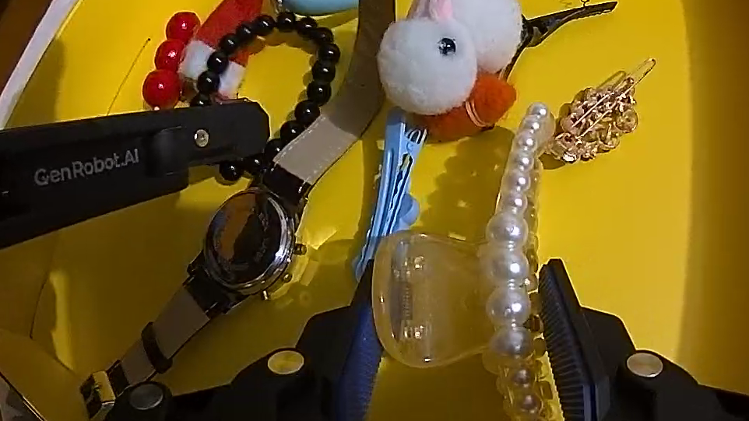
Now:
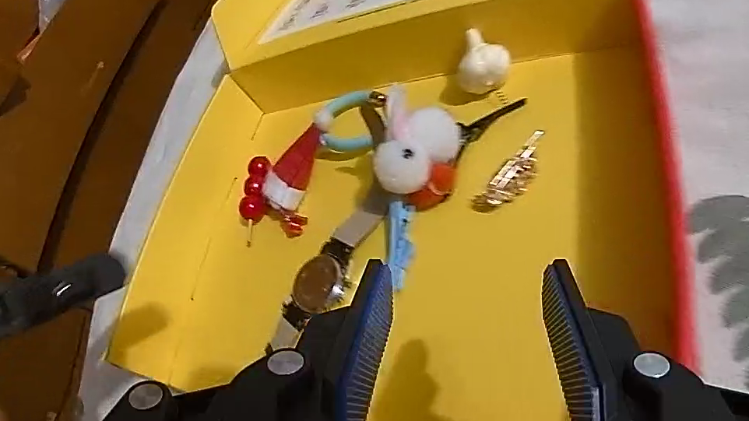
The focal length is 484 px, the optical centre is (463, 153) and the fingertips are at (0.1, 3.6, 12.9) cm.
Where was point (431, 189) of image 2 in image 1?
[468, 114]
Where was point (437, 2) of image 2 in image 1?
out of view
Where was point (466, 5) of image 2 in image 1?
out of view
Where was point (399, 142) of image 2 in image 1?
[435, 24]
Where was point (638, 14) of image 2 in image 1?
out of view
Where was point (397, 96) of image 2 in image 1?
out of view
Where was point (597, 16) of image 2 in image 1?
out of view
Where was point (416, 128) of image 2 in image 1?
[465, 6]
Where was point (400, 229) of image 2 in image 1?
[398, 173]
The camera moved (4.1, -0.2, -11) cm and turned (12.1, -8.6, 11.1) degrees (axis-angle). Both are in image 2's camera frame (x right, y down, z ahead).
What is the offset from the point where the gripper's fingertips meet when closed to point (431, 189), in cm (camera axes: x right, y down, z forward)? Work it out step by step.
Match in image 1: (468, 114)
Lens distortion: small
Without the rotation = (468, 114) rotated by (-12.1, 8.6, -11.1) degrees = (544, 209)
Disparity in x = 544 - 431 = 113 px
Pixels from centre = 544 - 463 = 81 px
Depth = (focal length * move right - pixels from centre * move ahead) / disparity = (484 * 4.1 - 81 * (-11)) / 113 = (1984.4 - (-891)) / 113 = 2875.4 / 113 = 25.4 cm
Right of the camera = (x - centre x) * depth / focal length = (431 - 463) * 25.4 / 484 = -1.7 cm
Down from the camera = (y - centre y) * depth / focal length = (189 - 153) * 25.4 / 484 = 1.9 cm
From the fingertips = (right, down, depth) - fingertips = (-1.7, 1.9, 25.4) - (0.1, 3.6, 12.9) = (-1.8, -1.7, 12.5) cm
Between the fingers? no
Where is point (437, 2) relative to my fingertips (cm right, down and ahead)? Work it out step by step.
Match in image 1: out of view, so can't triangulate
Estimated depth: about 30.7 cm
Right of the camera: about -1.7 cm
Down from the camera: about -9.9 cm
From the fingertips = (right, down, depth) - fingertips = (-1.7, -9.9, 30.7) - (0.1, 3.6, 12.9) = (-1.8, -13.5, 17.8) cm
Between the fingers? no
